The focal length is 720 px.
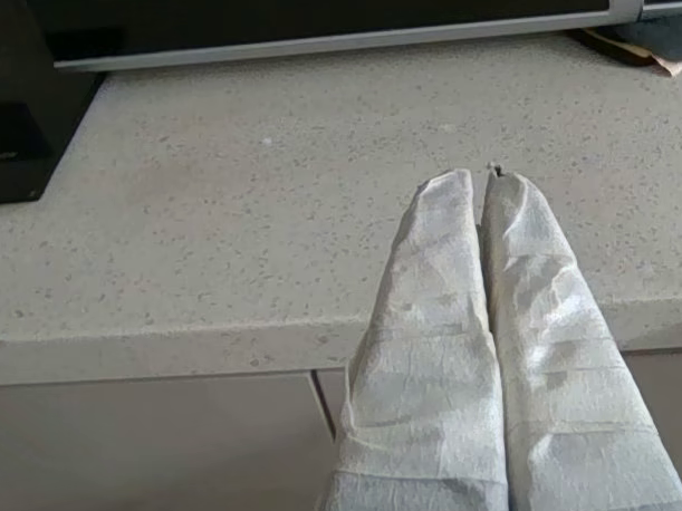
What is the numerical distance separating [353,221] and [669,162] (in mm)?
168

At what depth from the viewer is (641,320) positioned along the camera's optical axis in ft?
1.047

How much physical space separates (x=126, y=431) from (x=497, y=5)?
338 millimetres

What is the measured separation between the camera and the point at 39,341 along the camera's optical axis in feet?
1.206

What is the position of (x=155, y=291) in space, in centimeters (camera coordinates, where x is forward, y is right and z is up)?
(36.9, -9.1, -1.8)

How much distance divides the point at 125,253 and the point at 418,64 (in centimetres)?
21.5

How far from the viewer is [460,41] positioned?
18.43 inches

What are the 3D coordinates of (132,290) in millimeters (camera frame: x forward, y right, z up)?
(373, -104, -17)

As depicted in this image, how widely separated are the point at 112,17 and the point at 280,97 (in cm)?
12.4

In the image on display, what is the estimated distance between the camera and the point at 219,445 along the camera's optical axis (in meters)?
0.432

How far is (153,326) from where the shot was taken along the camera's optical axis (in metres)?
0.357

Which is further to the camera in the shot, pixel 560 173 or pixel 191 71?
pixel 191 71

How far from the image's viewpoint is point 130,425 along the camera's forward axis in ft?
1.383

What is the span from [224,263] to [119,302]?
54 millimetres

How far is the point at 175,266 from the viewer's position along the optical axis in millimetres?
377

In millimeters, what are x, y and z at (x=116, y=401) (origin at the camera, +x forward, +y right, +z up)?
(403, -120, -78)

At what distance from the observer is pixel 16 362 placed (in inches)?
15.01

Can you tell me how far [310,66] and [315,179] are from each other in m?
0.113

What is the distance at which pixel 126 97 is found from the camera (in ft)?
1.605
